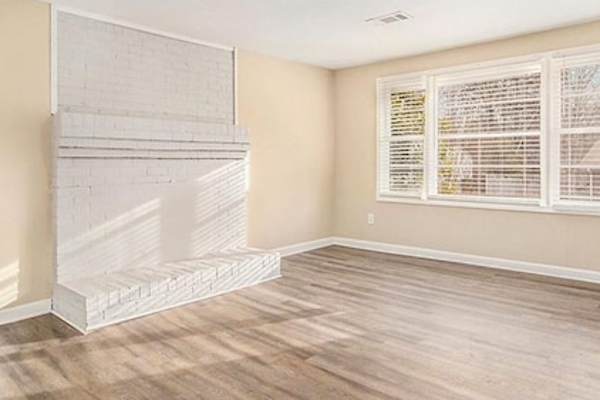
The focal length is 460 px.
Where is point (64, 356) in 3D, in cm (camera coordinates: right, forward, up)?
(-142, 304, -95)

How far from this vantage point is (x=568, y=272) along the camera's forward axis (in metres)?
4.37

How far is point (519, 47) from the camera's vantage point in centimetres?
457

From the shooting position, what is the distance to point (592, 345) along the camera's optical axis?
2813 mm

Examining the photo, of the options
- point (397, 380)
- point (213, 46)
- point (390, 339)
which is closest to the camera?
point (397, 380)

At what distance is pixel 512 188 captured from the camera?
4780 millimetres

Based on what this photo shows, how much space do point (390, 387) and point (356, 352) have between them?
49 centimetres

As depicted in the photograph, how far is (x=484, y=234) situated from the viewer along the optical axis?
5.01 meters

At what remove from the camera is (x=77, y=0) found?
384cm

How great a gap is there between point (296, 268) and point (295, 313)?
1.56 metres

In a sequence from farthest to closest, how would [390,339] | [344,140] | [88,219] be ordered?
[344,140], [88,219], [390,339]

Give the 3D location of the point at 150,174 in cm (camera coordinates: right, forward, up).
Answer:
(-138, 447, 25)

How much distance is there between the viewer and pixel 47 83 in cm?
394

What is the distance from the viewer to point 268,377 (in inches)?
103

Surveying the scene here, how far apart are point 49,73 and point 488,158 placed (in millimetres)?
4318

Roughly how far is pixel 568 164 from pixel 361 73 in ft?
9.66

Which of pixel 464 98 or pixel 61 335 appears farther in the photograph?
pixel 464 98

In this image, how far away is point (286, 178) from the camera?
593 centimetres

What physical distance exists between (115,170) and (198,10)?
1.57m

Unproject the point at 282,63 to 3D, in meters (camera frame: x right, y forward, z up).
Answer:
(-0.21, 5.82, 1.74)

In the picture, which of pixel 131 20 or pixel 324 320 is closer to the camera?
pixel 324 320

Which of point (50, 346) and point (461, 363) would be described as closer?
point (461, 363)

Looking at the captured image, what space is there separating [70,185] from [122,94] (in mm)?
977
